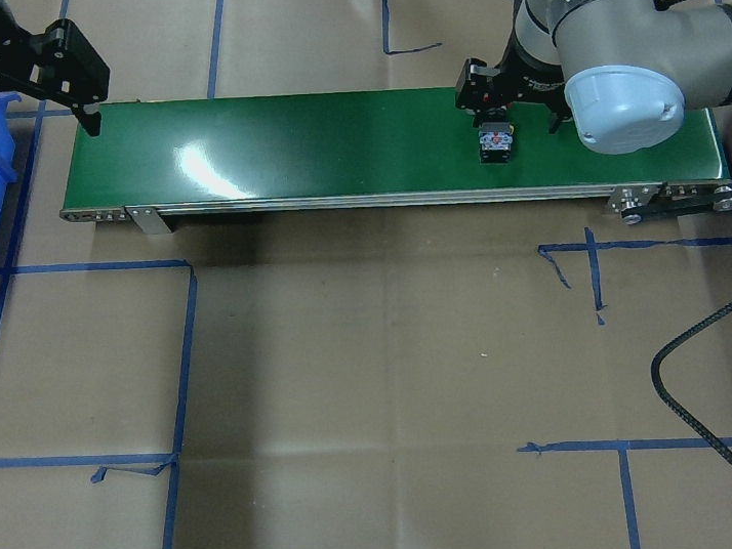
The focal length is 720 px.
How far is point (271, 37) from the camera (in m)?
1.041
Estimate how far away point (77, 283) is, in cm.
89.3
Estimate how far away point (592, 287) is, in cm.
85.8
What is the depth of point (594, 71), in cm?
51.0
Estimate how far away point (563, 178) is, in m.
0.835
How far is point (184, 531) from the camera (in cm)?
76.4
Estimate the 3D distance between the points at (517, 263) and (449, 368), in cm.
15.6
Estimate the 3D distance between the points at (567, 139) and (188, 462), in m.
0.579
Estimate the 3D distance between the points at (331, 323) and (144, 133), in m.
0.339
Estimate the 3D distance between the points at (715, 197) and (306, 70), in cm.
55.7
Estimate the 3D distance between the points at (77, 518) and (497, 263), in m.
0.555
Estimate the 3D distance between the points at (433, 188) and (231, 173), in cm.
24.4
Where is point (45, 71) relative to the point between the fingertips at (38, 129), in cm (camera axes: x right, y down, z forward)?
3.2, -3.1, -5.8
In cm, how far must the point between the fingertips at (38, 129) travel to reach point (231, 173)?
30.7
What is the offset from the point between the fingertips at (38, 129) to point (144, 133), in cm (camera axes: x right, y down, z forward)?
-2.1, -5.7, 32.8
